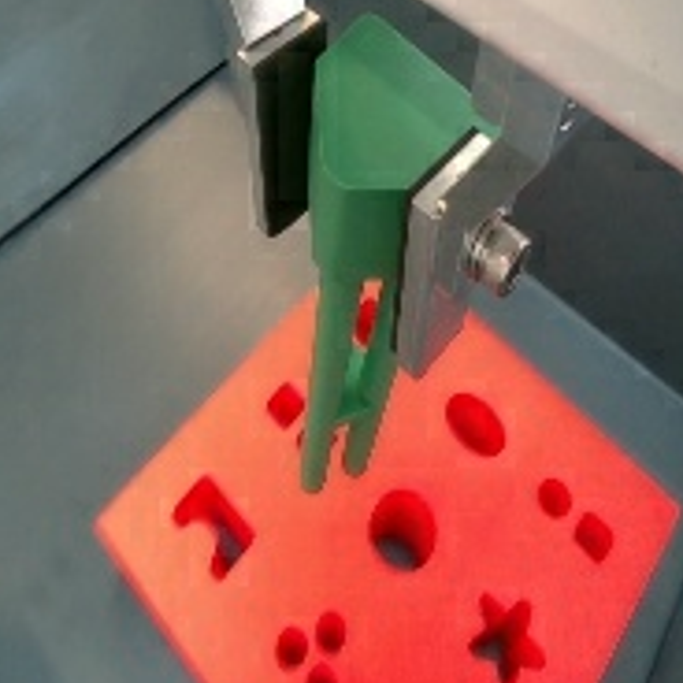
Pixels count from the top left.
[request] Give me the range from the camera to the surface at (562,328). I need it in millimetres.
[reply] 439 mm.
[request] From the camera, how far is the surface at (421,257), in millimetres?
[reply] 123 mm.
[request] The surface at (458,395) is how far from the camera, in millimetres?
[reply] 352 mm.
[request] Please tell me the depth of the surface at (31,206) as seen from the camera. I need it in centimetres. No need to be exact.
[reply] 46 cm.
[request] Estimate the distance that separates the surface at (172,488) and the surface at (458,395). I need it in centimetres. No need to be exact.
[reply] 17 cm.
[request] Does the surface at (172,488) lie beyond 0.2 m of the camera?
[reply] Yes.
